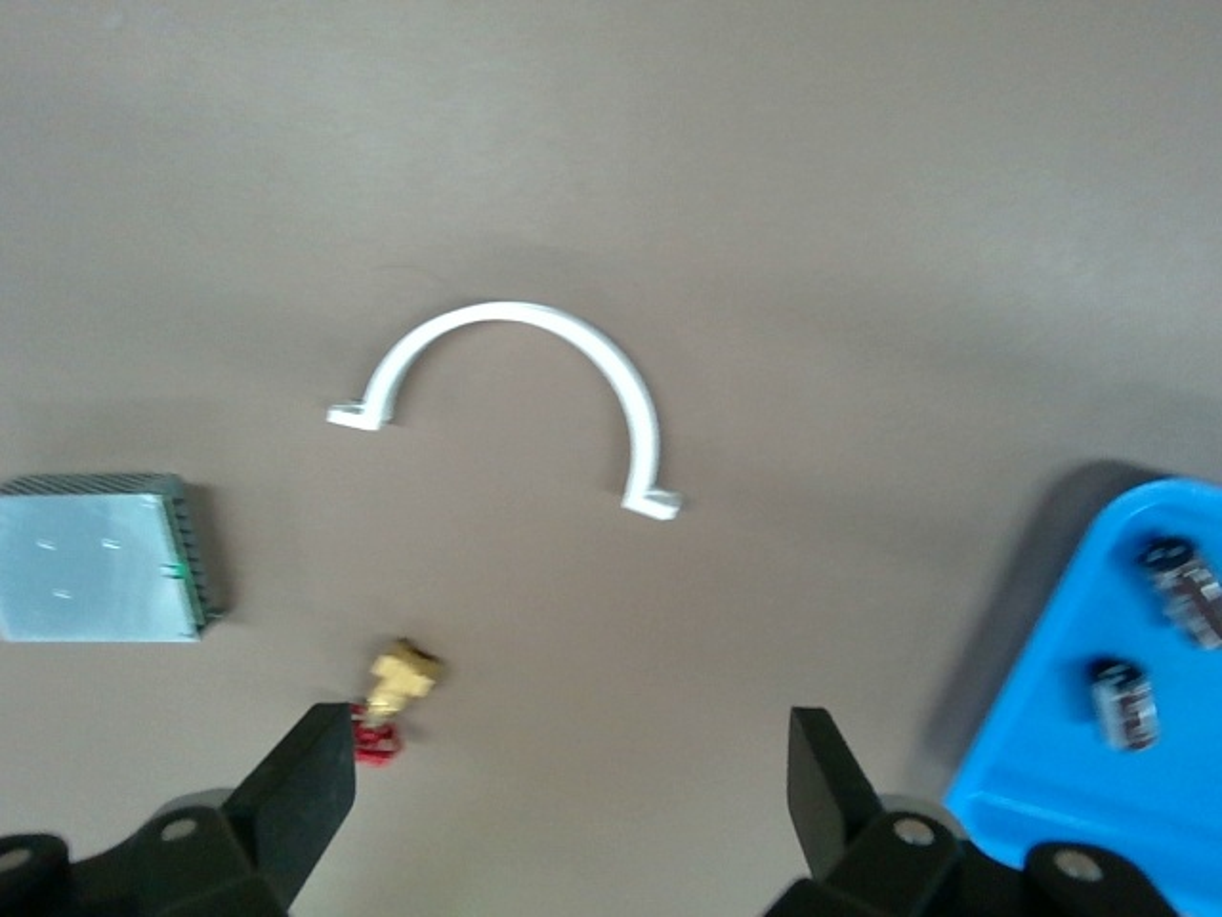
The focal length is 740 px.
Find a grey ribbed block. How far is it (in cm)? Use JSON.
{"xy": [96, 556], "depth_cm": 43.7}
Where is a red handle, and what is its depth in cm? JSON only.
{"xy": [380, 742], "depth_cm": 48.3}
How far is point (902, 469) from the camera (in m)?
0.418
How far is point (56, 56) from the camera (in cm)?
38.5
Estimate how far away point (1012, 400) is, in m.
0.401
